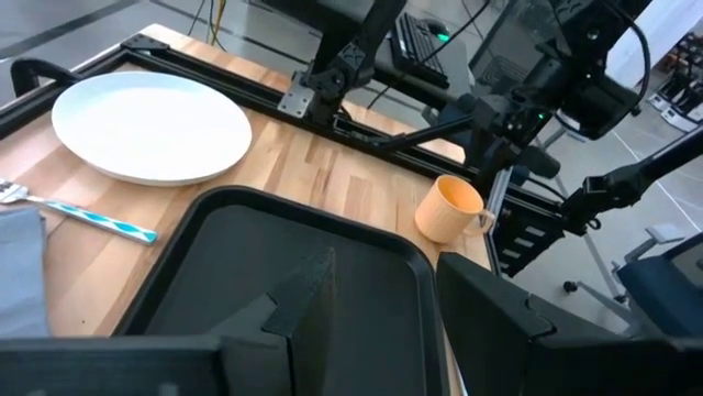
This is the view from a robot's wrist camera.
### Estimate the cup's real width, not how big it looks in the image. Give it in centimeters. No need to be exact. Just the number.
11

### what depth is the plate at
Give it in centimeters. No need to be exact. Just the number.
56

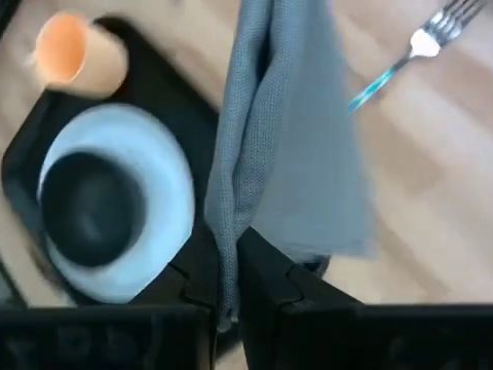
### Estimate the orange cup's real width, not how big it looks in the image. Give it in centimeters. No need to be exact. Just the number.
11

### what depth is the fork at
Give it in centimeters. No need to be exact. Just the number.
32

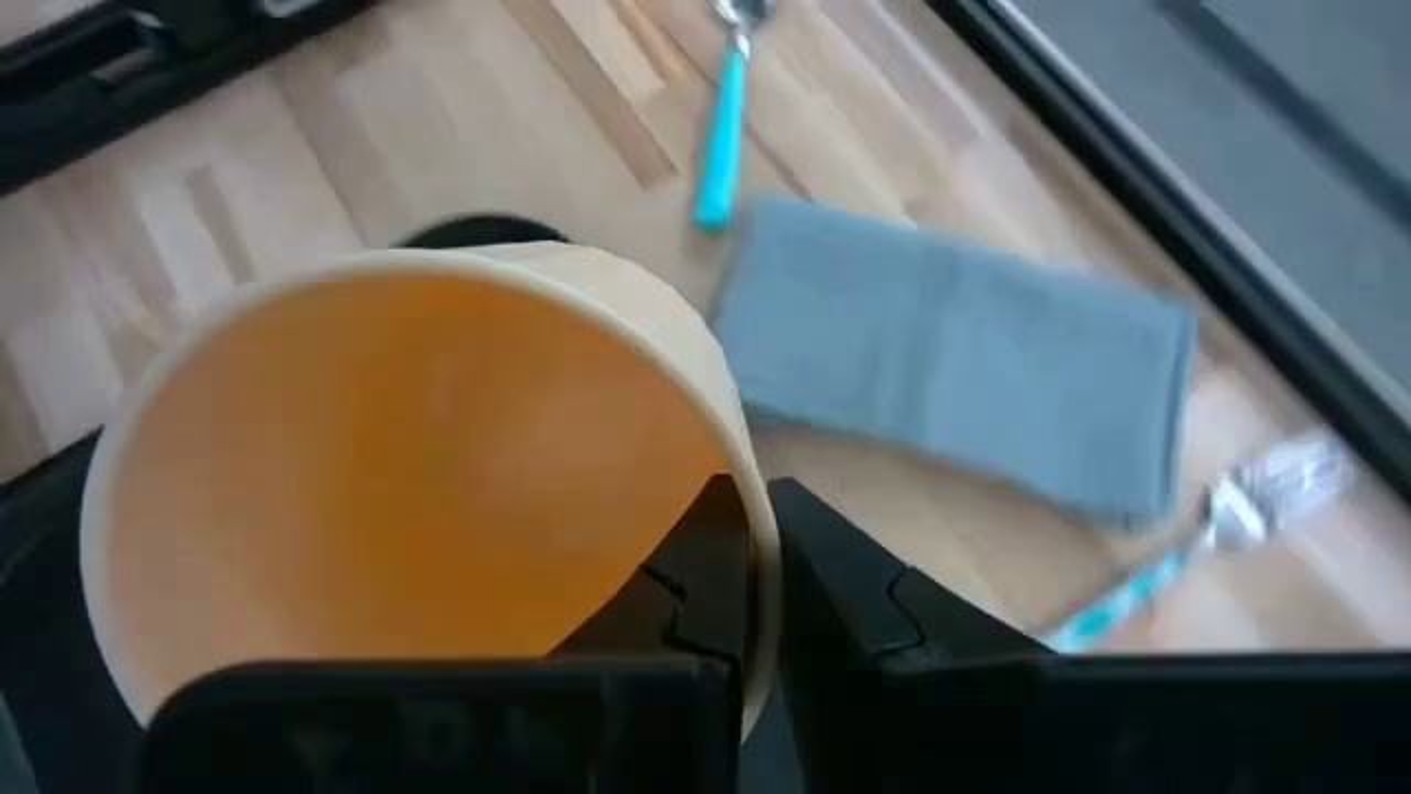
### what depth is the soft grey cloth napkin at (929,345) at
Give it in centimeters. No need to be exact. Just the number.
35

